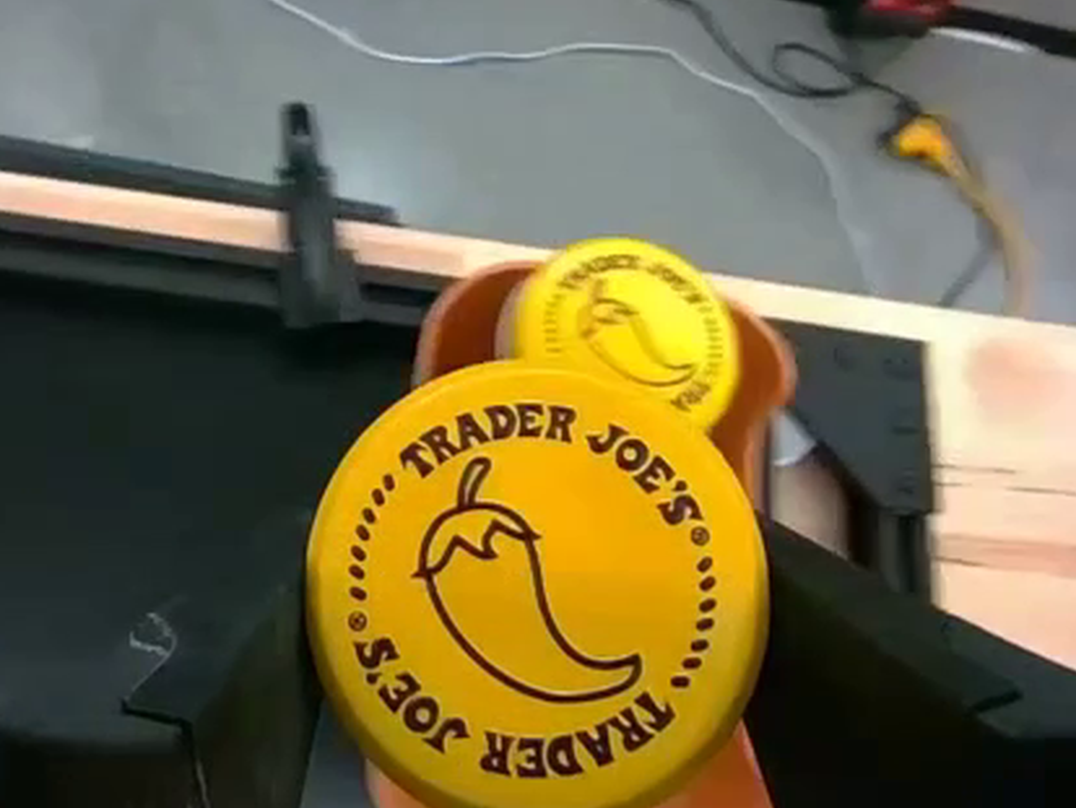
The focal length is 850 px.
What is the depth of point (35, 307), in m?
0.273
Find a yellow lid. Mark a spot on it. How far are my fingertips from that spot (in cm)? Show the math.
Where the fingertips would meet: at (539, 554), depth ≈ 10.9 cm
Yellow lid: at (622, 313), depth ≈ 17.8 cm
Ahead = object depth - fingertip depth = 17.8 - 10.9 = 6.9 cm
Right of the fingertips ≈ 2.4 cm
Down from the fingertips ≈ -3.9 cm
Total distance = √(ahead² + right² + down²) = √(6.9² + 2.4² + (-3.9)²) = 8.3 cm
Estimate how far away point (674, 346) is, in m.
0.176
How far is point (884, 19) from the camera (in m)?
1.389
